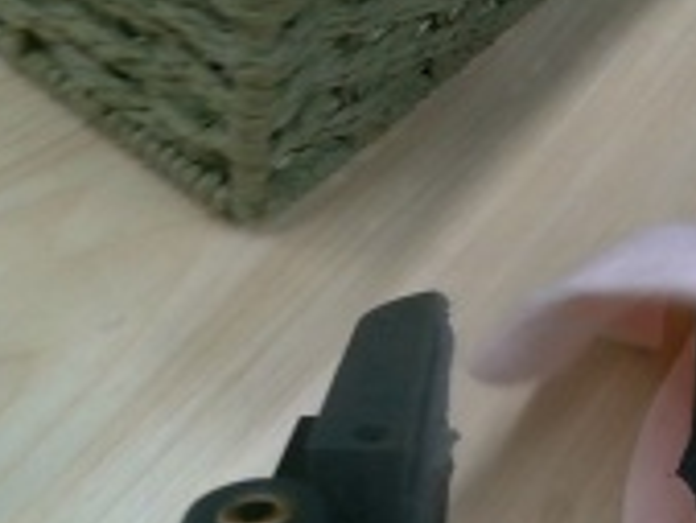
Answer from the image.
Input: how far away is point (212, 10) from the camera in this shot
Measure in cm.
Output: About 14.4 centimeters from the camera.
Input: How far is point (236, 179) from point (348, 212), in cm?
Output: Roughly 2.7 centimeters.
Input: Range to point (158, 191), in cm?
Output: Roughly 18.2 centimeters.
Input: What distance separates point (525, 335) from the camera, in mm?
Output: Roughly 159 millimeters from the viewpoint.
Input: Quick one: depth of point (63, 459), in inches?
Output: 5.8 inches, roughly.
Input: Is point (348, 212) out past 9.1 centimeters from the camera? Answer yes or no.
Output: Yes.
